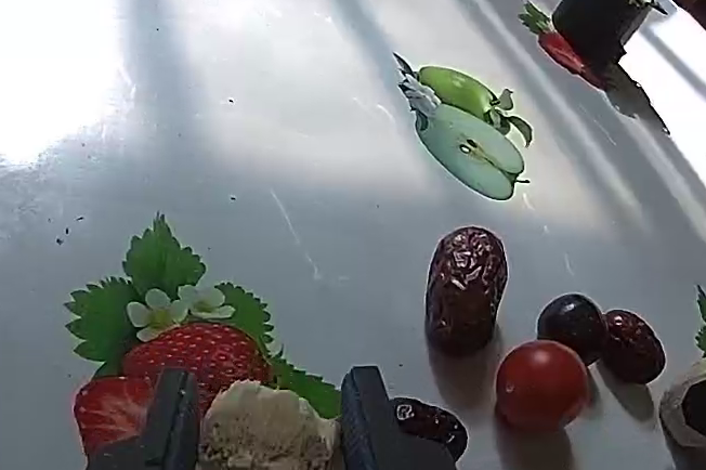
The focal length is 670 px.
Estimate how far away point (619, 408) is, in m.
0.214
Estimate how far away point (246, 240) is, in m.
0.206
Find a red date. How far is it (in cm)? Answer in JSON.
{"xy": [630, 346], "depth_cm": 21.5}
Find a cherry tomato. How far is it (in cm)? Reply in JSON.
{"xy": [539, 383], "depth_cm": 18.1}
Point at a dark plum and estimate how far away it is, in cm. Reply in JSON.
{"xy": [572, 325], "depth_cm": 21.0}
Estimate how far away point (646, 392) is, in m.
0.225
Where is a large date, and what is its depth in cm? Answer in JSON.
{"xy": [466, 272], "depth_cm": 19.9}
